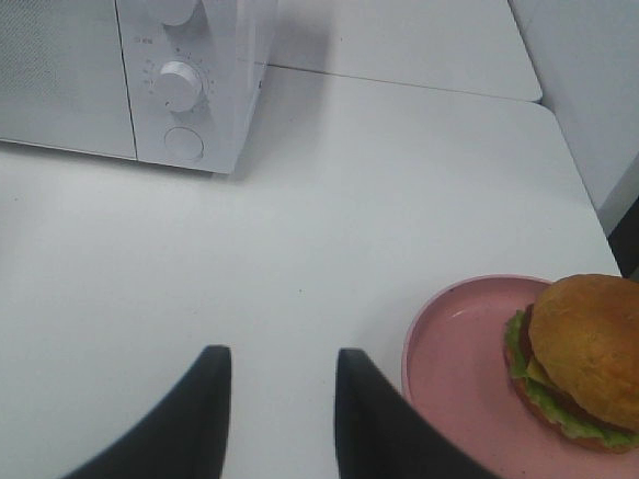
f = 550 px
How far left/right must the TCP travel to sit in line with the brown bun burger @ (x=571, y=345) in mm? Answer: 171mm right.
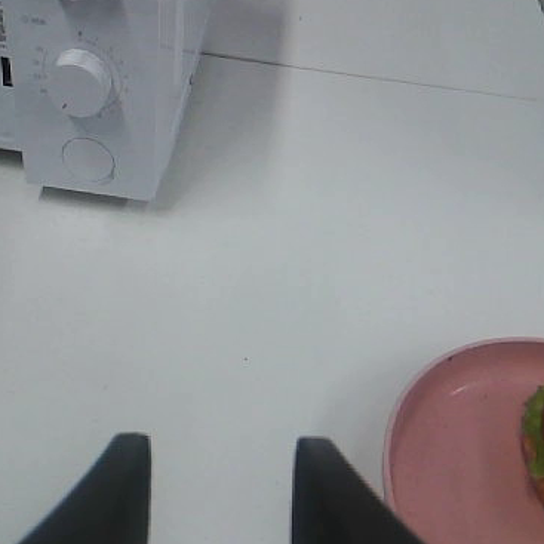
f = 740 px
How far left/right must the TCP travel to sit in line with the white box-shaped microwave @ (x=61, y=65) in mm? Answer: 90mm left.
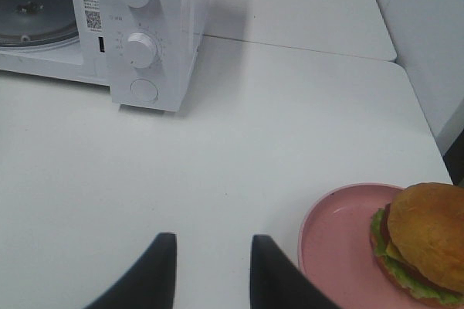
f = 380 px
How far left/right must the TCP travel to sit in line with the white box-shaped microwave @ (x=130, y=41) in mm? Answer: 90mm left.
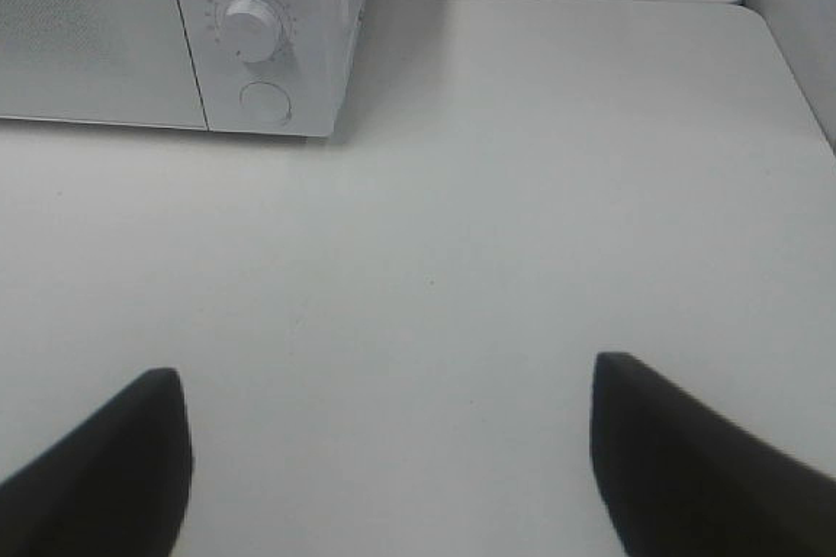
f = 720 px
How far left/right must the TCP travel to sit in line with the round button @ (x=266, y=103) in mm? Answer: 69mm left.
